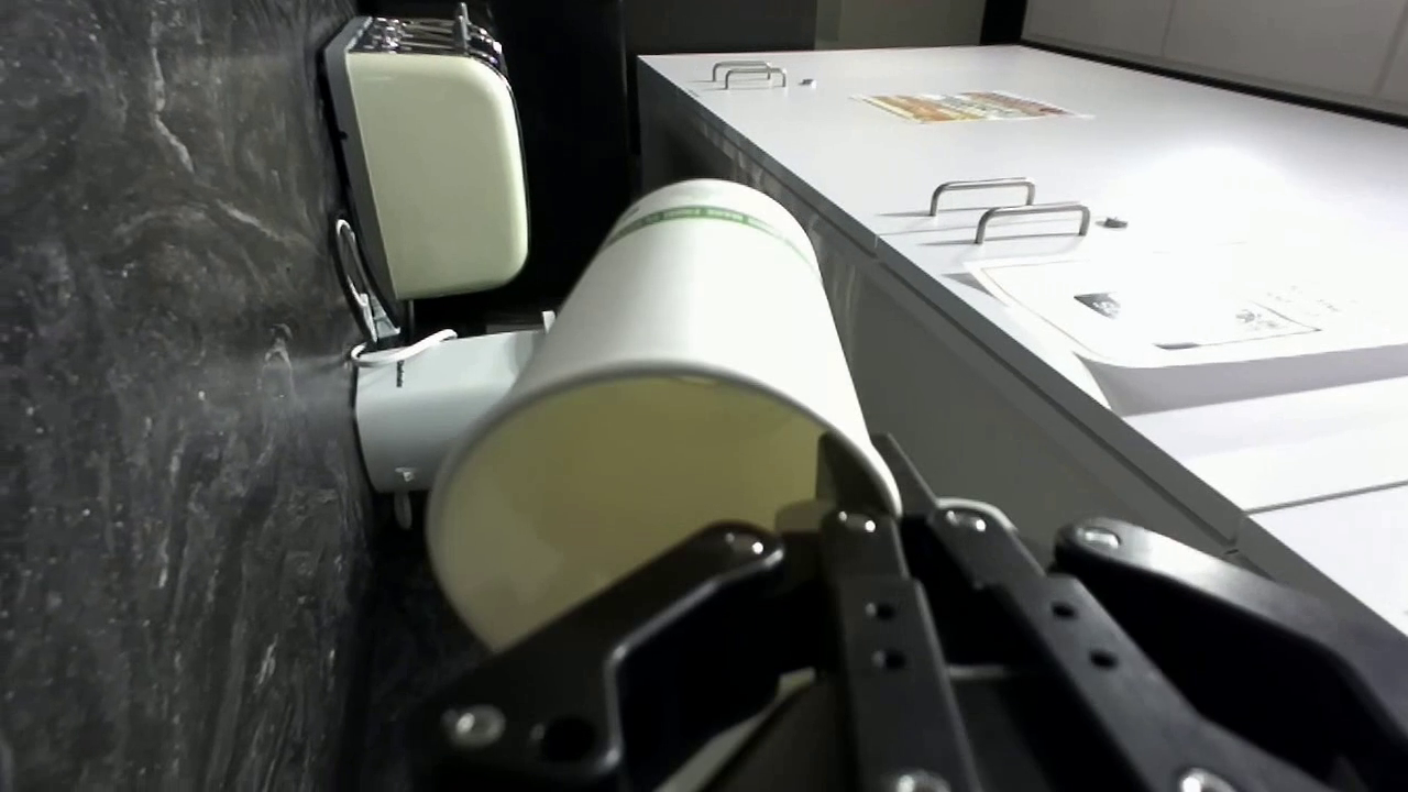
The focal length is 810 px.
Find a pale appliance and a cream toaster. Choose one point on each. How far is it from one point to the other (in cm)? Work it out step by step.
Pale appliance: pixel (429, 419), depth ≈ 74.3 cm
Cream toaster: pixel (440, 175), depth ≈ 83.7 cm
Gap in the image plane ≈ 25.1 cm
Depth gap = 83.7 - 74.3 = 9.4 cm
Total distance = √(gap in the image plane² + depth gap²) = √(25.1² + 9.4²) = 26.8 cm
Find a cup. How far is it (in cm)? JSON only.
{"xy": [704, 307], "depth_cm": 15.0}
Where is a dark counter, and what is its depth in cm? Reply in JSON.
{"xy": [166, 441], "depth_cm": 35.3}
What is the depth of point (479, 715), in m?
0.09
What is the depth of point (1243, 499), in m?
0.38
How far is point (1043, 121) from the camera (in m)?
1.13
